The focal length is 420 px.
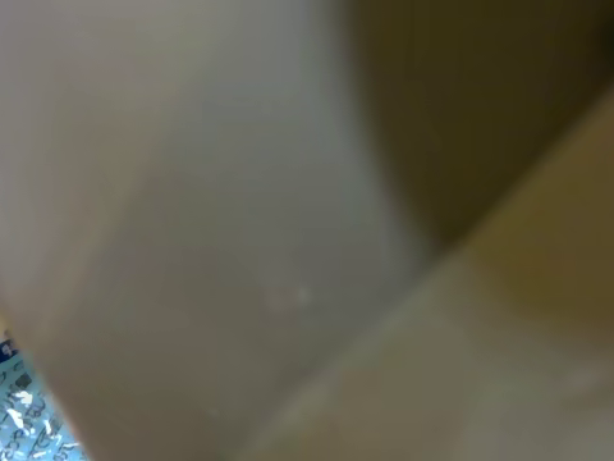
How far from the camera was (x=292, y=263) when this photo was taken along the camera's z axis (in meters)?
0.16

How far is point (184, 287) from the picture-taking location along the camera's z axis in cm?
16.6

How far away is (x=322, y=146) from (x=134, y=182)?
0.229 feet

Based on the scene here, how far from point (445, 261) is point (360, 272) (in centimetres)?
3.4

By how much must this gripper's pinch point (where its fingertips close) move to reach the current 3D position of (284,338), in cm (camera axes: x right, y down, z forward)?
(-0.7, 1.1, 7.9)

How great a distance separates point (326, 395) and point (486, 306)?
0.249 ft

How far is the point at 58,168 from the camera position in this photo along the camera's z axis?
149mm

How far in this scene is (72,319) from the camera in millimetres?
171

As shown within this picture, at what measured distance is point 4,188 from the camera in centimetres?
15.1

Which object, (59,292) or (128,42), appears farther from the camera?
(59,292)

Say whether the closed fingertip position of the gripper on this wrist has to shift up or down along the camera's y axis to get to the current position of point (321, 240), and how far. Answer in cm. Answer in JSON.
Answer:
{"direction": "up", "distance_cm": 3.0}

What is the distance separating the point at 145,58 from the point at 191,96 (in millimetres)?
18

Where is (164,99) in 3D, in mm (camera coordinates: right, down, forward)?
(-48, -45, 140)

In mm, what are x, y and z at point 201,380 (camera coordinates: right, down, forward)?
(-46, 65, 178)

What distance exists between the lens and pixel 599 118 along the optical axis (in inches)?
5.71

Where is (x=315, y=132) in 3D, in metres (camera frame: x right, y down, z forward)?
(0.003, -0.034, 0.146)

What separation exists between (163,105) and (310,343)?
0.11m

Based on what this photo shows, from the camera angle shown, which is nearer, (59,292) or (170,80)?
(170,80)

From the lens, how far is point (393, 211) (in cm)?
15.7

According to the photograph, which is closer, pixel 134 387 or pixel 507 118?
pixel 507 118

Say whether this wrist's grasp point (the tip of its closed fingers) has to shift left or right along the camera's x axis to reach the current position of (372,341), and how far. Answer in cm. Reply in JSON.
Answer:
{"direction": "right", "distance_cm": 3.0}

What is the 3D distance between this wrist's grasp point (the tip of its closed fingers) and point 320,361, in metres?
0.09

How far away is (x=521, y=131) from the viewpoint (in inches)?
5.78

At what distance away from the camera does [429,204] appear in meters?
0.16
